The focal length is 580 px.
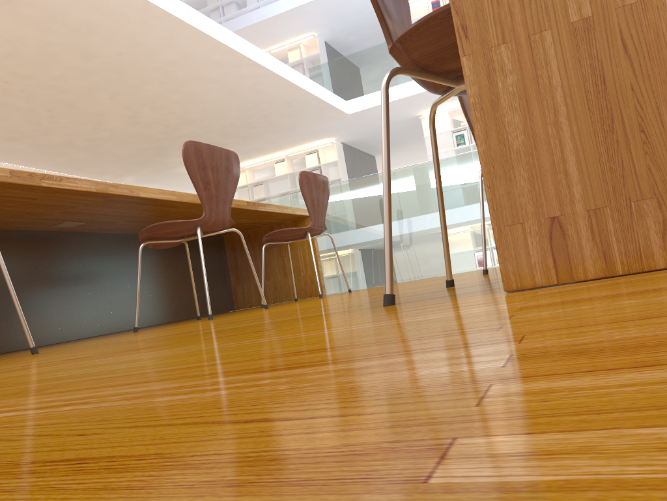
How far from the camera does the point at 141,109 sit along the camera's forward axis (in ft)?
26.3

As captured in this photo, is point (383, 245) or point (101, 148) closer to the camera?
point (383, 245)

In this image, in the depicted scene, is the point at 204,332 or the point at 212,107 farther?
the point at 212,107

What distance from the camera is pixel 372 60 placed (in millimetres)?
9214

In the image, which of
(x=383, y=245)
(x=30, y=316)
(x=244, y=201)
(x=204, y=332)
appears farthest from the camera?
(x=383, y=245)

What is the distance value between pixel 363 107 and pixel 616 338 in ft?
30.3

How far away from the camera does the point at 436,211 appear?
12.6 feet

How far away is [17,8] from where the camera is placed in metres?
5.37

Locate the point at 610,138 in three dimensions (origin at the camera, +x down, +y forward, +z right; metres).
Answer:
(-0.11, 0.59, 0.28)

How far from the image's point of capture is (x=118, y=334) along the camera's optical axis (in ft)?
7.43

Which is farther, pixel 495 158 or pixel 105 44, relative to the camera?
pixel 105 44

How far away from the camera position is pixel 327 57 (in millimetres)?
11128

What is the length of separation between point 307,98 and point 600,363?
858cm

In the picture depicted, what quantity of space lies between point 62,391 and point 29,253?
8.85 feet

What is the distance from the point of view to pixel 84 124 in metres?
8.23

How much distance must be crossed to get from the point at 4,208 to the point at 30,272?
59 centimetres

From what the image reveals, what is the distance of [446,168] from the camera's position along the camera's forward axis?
381 centimetres

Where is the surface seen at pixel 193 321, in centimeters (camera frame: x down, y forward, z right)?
(31, 255, -62)

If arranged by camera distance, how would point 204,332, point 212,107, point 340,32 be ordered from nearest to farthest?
1. point 204,332
2. point 212,107
3. point 340,32

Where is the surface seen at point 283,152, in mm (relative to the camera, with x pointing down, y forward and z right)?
(-1865, 10990, -960)

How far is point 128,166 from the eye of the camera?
1029cm

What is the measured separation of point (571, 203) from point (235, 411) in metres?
0.50

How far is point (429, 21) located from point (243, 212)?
8.64 ft
